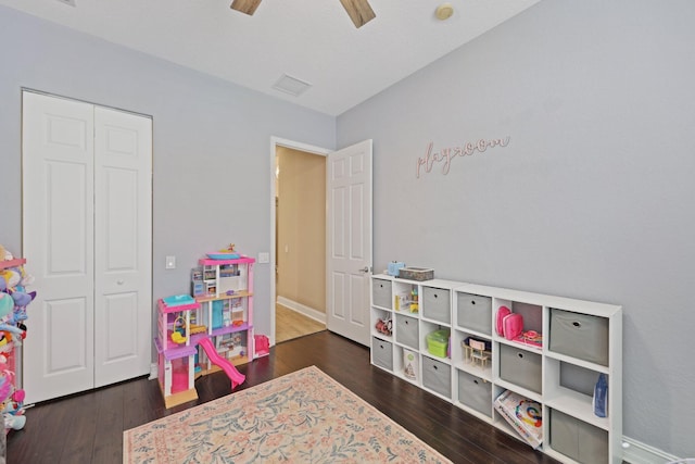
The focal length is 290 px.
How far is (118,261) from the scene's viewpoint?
2.51 meters

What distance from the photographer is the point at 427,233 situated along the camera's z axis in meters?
2.82

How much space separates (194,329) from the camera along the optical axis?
8.71ft

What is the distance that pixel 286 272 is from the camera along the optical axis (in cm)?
529

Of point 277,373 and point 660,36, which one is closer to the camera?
point 660,36

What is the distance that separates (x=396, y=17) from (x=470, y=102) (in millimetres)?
900

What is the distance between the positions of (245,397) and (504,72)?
3305mm

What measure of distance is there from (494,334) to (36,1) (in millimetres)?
4013

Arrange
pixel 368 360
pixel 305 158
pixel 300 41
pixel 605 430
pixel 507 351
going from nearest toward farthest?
pixel 605 430 < pixel 507 351 < pixel 300 41 < pixel 368 360 < pixel 305 158

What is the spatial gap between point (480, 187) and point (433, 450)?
75.3 inches

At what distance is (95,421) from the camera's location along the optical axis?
6.65 feet

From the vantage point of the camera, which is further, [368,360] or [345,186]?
[345,186]

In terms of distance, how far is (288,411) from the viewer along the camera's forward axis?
2.13 m

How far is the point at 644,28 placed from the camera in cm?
163

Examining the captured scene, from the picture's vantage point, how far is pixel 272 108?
338 centimetres

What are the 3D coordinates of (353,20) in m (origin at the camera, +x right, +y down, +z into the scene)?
(0.04, -1.29, 1.75)

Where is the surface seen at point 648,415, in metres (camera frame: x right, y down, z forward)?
(1.71, 1.04, 1.63)

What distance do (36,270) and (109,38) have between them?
1974 mm

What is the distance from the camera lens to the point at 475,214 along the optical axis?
243 centimetres

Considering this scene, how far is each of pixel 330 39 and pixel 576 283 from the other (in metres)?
2.61

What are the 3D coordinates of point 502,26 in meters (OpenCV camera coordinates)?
(1.21, -1.60, 2.24)

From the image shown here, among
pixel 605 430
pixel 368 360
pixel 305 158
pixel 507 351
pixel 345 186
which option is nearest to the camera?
pixel 605 430

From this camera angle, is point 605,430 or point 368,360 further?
point 368,360
